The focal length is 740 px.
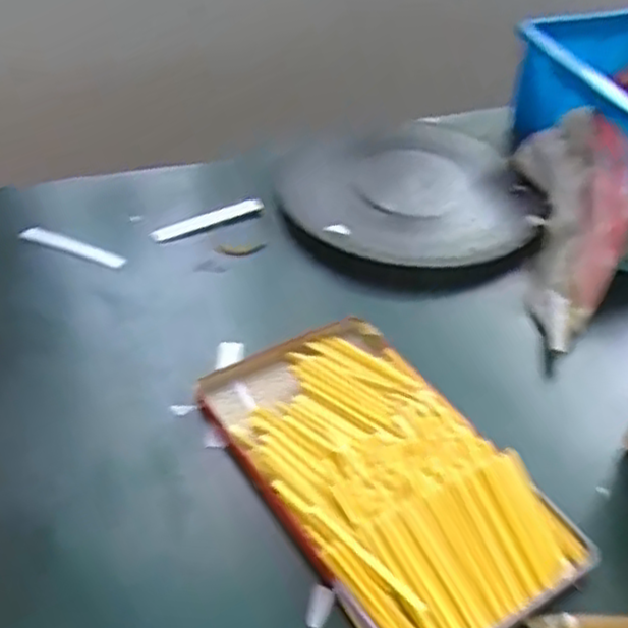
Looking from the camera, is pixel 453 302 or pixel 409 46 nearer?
pixel 453 302

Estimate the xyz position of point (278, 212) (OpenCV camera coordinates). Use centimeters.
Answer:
(-2.6, -7.4, 55.4)

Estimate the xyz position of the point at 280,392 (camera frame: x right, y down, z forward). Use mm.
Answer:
(-19, 45, 418)

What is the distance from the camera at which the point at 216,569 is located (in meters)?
0.346

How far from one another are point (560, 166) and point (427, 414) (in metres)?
0.252

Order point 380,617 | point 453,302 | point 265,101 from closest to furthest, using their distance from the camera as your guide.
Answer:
point 380,617, point 453,302, point 265,101

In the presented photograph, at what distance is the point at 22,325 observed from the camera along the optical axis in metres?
0.461

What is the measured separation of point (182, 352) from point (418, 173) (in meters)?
0.256

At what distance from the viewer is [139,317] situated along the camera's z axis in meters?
0.465

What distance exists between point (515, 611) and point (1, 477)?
262 millimetres

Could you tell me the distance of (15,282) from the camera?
0.493 metres

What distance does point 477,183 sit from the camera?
1.906 ft

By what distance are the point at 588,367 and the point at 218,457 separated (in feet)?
0.774

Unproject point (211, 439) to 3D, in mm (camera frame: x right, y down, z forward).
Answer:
(-56, 69, 403)

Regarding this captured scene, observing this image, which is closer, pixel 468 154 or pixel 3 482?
pixel 3 482

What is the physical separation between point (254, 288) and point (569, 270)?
0.681 ft

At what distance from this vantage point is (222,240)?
53.6 centimetres

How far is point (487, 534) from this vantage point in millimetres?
346

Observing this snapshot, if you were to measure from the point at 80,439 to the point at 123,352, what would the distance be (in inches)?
2.54

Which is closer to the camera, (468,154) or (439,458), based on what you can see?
(439,458)

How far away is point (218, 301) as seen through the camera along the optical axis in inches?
19.20

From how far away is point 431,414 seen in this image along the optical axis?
407 mm

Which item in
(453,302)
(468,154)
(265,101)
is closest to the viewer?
(453,302)
